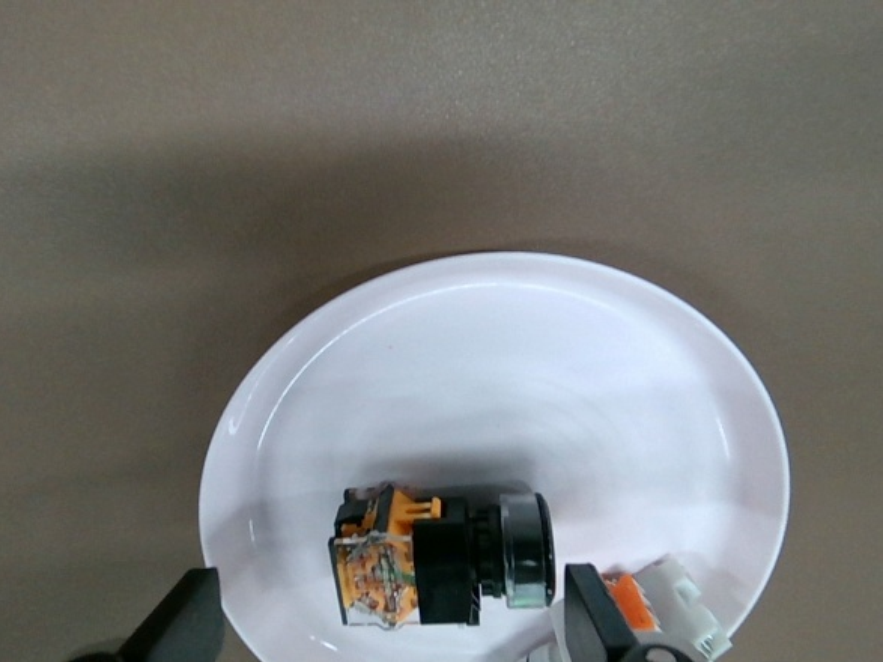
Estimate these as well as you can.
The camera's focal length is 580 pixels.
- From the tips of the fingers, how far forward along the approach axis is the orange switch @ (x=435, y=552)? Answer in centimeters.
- 1.0 cm.
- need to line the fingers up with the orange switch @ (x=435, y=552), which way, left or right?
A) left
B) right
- B
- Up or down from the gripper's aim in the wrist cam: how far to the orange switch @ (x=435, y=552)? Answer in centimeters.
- Up by 0.2 cm.
